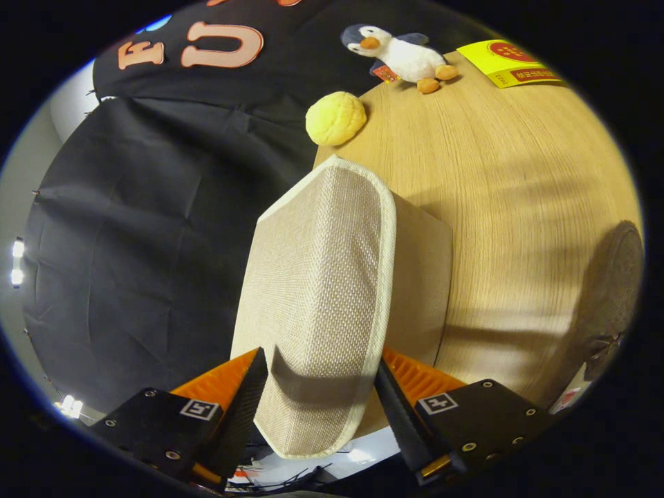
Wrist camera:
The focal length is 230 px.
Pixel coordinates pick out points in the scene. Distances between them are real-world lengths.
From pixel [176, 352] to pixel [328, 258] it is 0.93 metres.
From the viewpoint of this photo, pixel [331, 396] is 0.10 metres away.
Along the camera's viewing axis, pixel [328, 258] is 0.12 metres out.
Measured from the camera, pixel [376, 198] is 0.14 metres away.
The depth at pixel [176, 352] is 0.65 metres.
